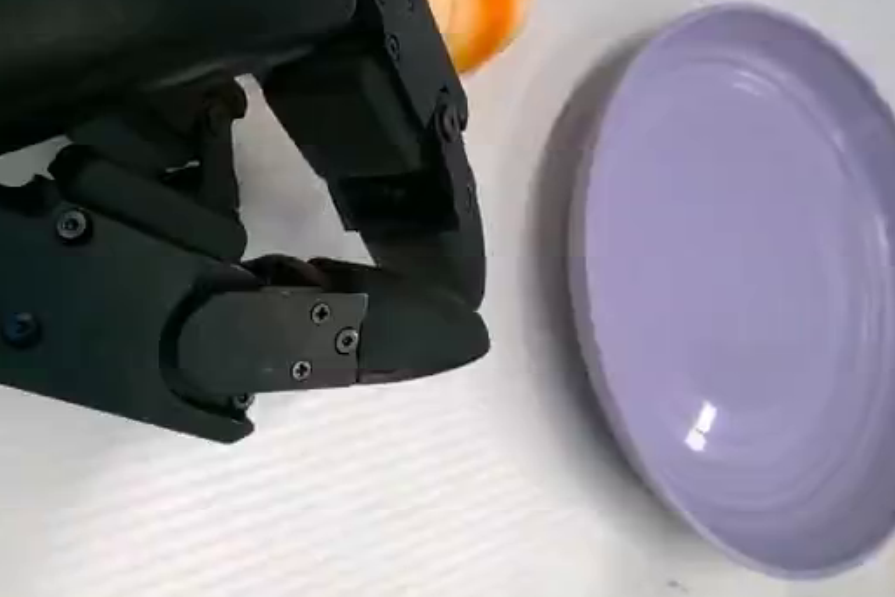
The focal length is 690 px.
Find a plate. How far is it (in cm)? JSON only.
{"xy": [749, 306], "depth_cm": 26.3}
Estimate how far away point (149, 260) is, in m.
0.09
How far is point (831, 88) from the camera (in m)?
0.28
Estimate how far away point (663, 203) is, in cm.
25.0
